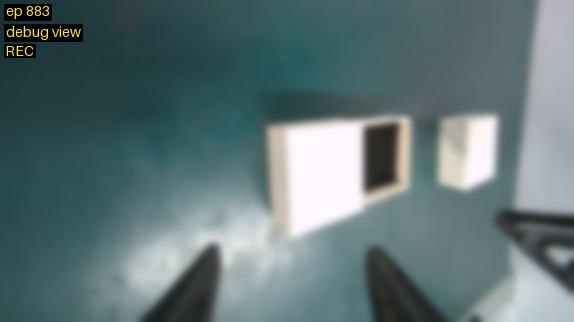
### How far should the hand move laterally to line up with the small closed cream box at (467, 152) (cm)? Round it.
23 to the right

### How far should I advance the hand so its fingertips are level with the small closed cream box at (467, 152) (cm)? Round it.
19

